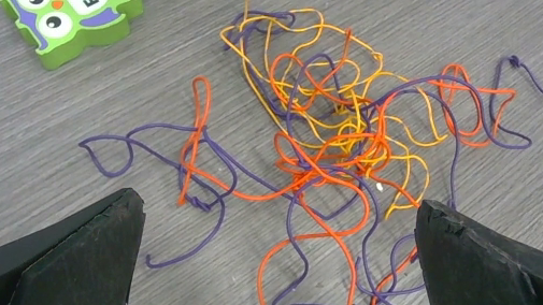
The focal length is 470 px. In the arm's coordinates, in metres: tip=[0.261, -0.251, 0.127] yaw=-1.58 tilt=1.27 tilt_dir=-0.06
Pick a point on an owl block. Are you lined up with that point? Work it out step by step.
Owl block: pixel (71, 8)
Where the gripper would land if it went straight down: (248, 266)
Gap right in the image: about -0.109 m
Gap up in the image: about 0.141 m
Image right, in the arm's axes = (cos(yaw), sin(yaw)) = (cos(-1.58), sin(-1.58)) = (-0.009, -1.000)
Image up, in the arm's axes = (-sin(yaw), cos(yaw)) = (1.000, -0.009)
Move = gap right * image right + gap up * image up = -0.109 * (-0.009, -1.000) + 0.141 * (1.000, -0.009) = (0.142, 0.108) m
New position = tip + move = (0.261, -0.251) + (0.142, 0.108) = (0.403, -0.143) m
Length of the move = sqrt(0.142^2 + 0.108^2) = 0.178 m
Lined up (within 0.02 m)? 0.178 >= 0.02, so no
